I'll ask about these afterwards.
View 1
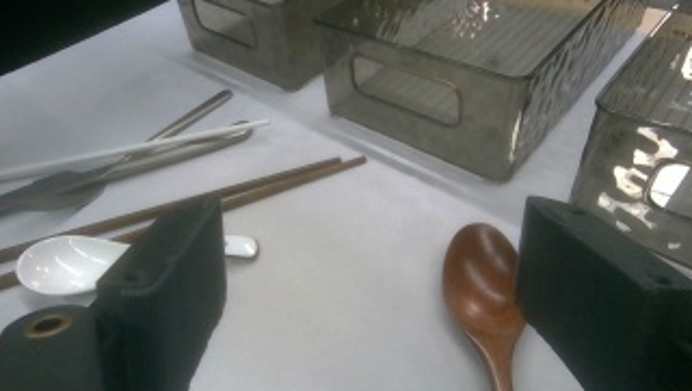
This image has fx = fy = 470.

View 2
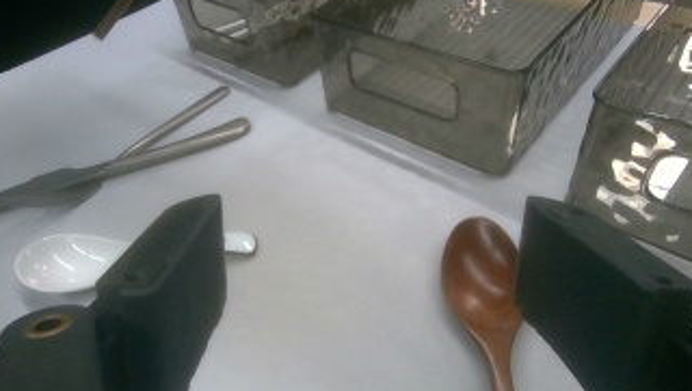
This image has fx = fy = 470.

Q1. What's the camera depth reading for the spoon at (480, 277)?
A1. 9.1in

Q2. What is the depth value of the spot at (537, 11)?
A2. 17.5in

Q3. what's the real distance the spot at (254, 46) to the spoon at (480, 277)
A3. 10.6in

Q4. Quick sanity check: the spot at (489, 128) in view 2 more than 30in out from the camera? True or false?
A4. false

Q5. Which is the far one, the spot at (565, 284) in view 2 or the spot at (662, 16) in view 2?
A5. the spot at (662, 16) in view 2

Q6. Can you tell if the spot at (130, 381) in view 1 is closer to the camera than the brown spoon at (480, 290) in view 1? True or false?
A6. true

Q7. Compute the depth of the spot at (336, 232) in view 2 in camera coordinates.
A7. 11.1in

